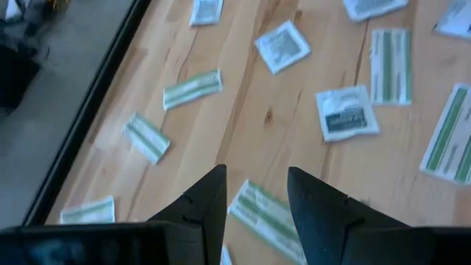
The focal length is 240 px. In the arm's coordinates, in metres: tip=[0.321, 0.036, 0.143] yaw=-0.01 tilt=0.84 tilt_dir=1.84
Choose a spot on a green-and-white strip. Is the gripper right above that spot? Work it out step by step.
Green-and-white strip: at (262, 216)
Going straight down, the gripper lands at: (291, 213)
Error right in the picture ~ -0.028 m
Error up in the picture ~ 0.000 m
Picture right, in the arm's axes = (cos(yaw), sin(yaw)) = (cos(-0.01), sin(-0.01)) = (1.000, -0.010)
Picture up, in the arm's axes = (-sin(yaw), cos(yaw)) = (0.010, 1.000)
Move = error right * picture right + error up * picture up = -0.028 * (1.000, -0.010) + 0.000 * (0.010, 1.000) = (-0.028, 0.000) m
Goal = tip + move = (0.321, 0.036) + (-0.028, 0.000) = (0.293, 0.036) m
Length of the move = sqrt((-0.028)**2 + 0.000**2) = 0.028 m
Lined up (within 0.02 m)? 0.028 >= 0.02, so no
